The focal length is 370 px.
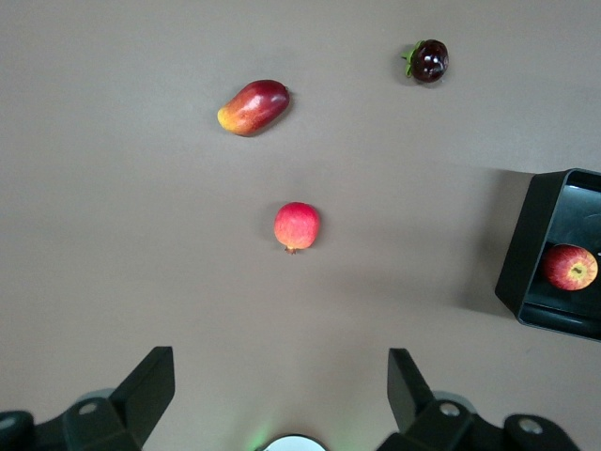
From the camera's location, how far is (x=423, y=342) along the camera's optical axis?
67.7 centimetres

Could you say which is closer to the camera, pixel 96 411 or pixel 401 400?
pixel 96 411

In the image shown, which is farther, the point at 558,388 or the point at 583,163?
the point at 558,388

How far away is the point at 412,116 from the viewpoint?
1.997 ft

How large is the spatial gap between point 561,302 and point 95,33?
37.17 inches

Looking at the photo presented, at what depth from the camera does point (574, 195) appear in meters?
0.610

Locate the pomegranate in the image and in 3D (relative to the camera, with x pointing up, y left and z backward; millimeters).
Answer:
(298,225), at (6, 9, -587)

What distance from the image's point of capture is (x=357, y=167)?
0.631 meters

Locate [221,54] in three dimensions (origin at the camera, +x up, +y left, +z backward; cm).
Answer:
(29.7, 14.0, -61.6)

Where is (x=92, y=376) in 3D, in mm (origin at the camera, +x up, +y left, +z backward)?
(-303, 436, -745)

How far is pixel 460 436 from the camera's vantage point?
94mm

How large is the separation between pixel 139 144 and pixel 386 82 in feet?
1.465

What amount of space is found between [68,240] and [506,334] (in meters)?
0.845

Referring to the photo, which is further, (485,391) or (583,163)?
(485,391)

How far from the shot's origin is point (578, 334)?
1.866ft

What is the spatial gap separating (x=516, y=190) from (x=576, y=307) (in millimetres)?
239

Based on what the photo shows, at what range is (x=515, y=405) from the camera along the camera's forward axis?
2.247 ft

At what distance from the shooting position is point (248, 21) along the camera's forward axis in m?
0.603
